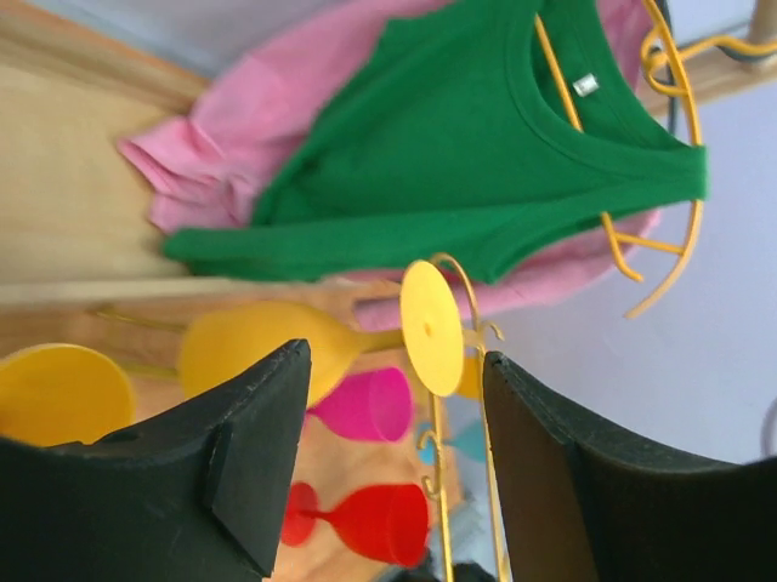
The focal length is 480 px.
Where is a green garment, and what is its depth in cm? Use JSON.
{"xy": [446, 150], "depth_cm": 47.0}
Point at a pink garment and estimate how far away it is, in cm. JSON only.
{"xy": [209, 160], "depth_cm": 52.0}
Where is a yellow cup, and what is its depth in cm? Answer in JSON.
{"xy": [66, 393], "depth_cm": 29.5}
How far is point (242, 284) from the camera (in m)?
0.521
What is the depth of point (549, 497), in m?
0.080
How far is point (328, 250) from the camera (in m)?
0.456
